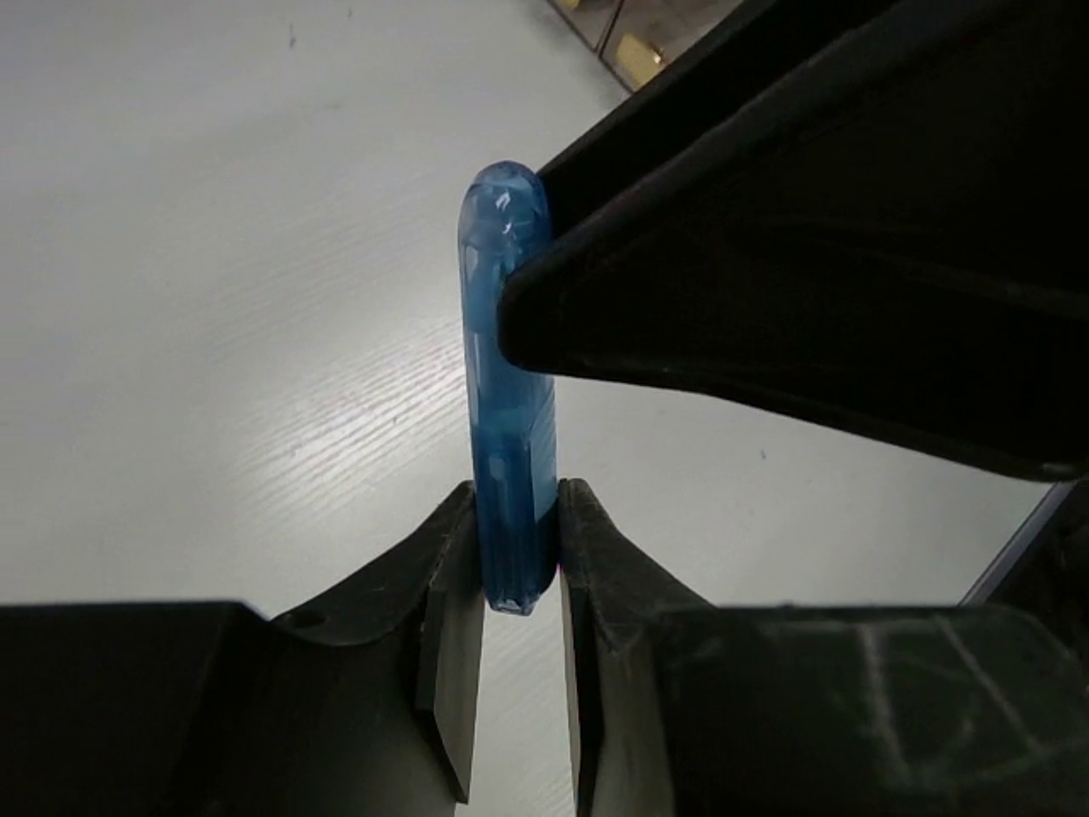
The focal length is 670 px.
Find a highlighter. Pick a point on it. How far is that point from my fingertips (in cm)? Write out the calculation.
Where the fingertips would meet: pixel (522, 490), depth ≈ 14.9 cm
Highlighter: pixel (507, 392), depth ≈ 11.3 cm
Ahead = object depth - fingertip depth = 11.3 - 14.9 = -3.6 cm
Right of the fingertips ≈ -0.1 cm
Down from the fingertips ≈ -2.1 cm
Distance = √(ahead² + right² + down²) = √((-3.6)² + (-0.1)² + (-2.1)²) = 4.2 cm
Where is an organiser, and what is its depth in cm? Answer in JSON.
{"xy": [640, 45], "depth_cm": 41.5}
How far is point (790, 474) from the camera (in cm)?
38.8
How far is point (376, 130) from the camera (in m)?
0.387
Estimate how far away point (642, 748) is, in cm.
3.0
